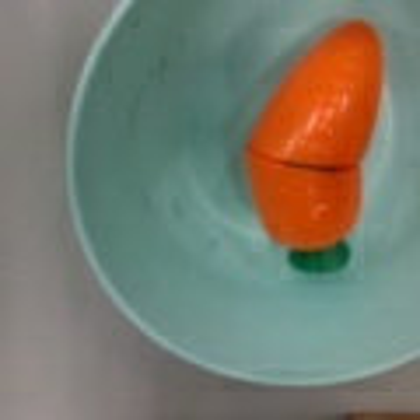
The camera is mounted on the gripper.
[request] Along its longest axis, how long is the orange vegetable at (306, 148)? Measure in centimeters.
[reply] 6.2
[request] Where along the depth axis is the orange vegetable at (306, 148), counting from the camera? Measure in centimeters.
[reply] 14.9
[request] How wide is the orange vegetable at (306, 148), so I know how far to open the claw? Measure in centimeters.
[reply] 3.2
